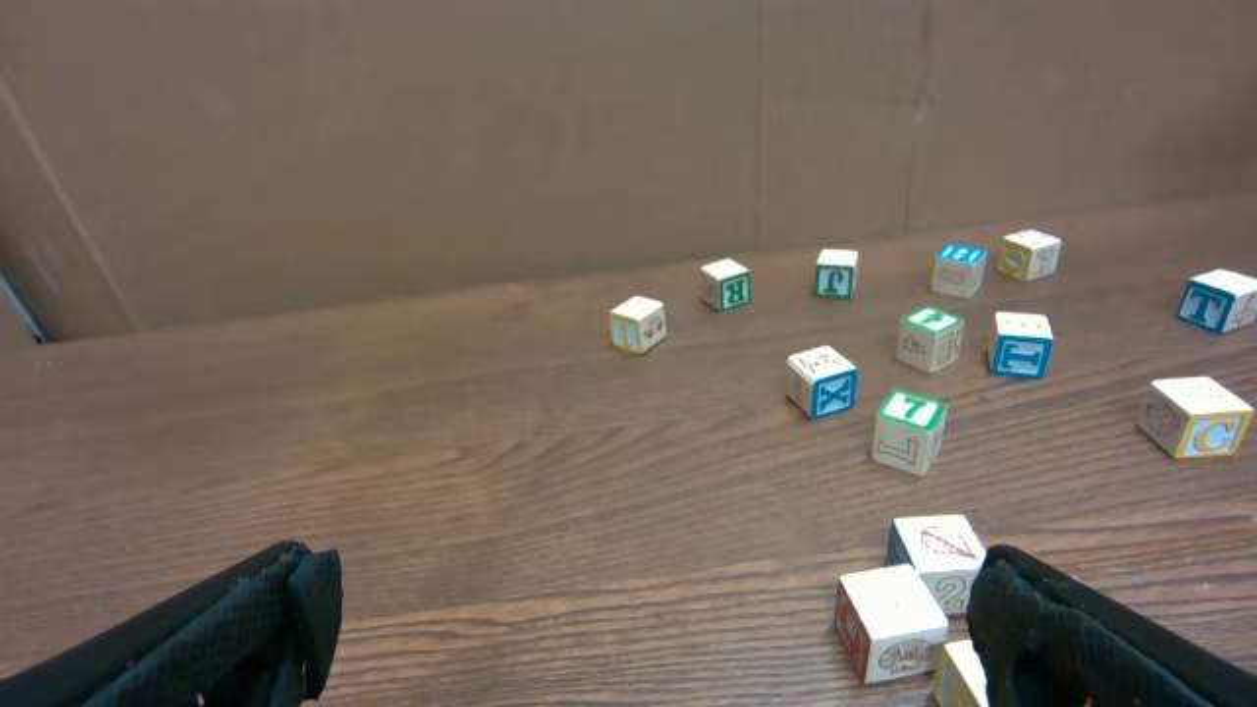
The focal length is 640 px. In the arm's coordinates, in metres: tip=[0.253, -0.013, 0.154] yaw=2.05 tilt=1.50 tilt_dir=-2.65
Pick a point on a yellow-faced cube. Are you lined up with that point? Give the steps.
Yellow-faced cube: at (639, 323)
Where the gripper would land if lowered vertically: below the picture
Offset right in the picture ≈ -0.007 m
Offset up in the picture ≈ 0.346 m
Picture right, in the arm's axes = (cos(yaw), sin(yaw)) = (cos(2.05), sin(2.05)) = (-0.461, 0.887)
Picture up, in the arm's axes = (-sin(yaw), cos(yaw)) = (-0.887, -0.461)
Move = offset right × picture right + offset up × picture up = -0.007 × (-0.461, 0.887) + 0.346 × (-0.887, -0.461) = (-0.304, -0.166) m
Target = tip + move = (0.253, -0.013) + (-0.304, -0.166) = (-0.051, -0.179) m
Length of the move = √((-0.304)² + (-0.166)²) = 0.346 m
Lined up (within 0.02 m)? 0.346 ≥ 0.02, so no
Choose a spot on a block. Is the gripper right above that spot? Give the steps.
Block: at (1193, 415)
Where the gripper would land if lowered vertically: below the picture
Offset right in the picture ≈ 0.269 m
Offset up in the picture ≈ 0.193 m
Picture right, in the arm's axes = (cos(yaw), sin(yaw)) = (cos(2.05), sin(2.05)) = (-0.461, 0.887)
Picture up, in the arm's axes = (-sin(yaw), cos(yaw)) = (-0.887, -0.461)
Move = offset right × picture right + offset up × picture up = 0.269 × (-0.461, 0.887) + 0.193 × (-0.887, -0.461) = (-0.295, 0.150) m
Target = tip + move = (0.253, -0.013) + (-0.295, 0.150) = (-0.042, 0.137) m
Length of the move = √((-0.295)² + 0.150²) = 0.331 m
Lined up (within 0.02 m)? 0.331 ≥ 0.02, so no
